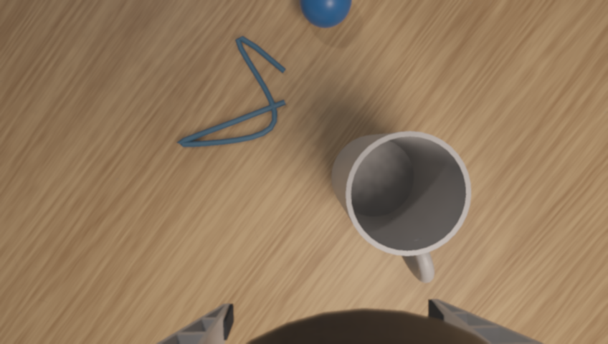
measured depth of the mug near (404, 194) (m) = 0.342
viewer distance to the spot at pixel (206, 142) (m) = 0.337
the spot at pixel (176, 260) range from camera (m) = 0.350
estimated 3D distance, the spot at pixel (265, 10) to the mug near (404, 194) (m) = 0.202
straight-line distance the spot at pixel (18, 168) to the spot at pixel (206, 142) (m) = 0.170
viewer distance to the spot at pixel (259, 111) (m) = 0.335
the spot at pixel (18, 168) distance to camera (m) = 0.342
